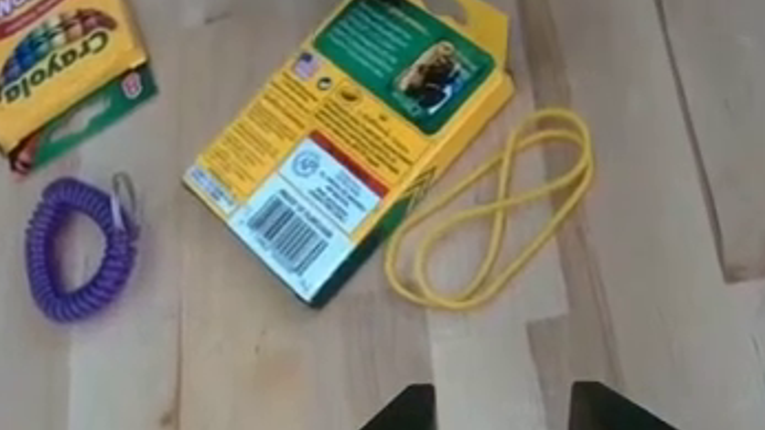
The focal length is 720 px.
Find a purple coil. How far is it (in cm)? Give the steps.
Location: (69, 197)
Endpoints: (53, 320), (102, 190)
Size in the image = sqrt((102 - 53)^2 + (320 - 190)^2) = 139 px
Real size ≈ 4.9 cm
Distance from the camera = focal length * real size / size in the image = 720 * 4.9 / 139 = 25.4 cm
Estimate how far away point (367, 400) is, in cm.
22.0
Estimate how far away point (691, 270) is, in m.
0.204
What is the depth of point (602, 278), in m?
0.210
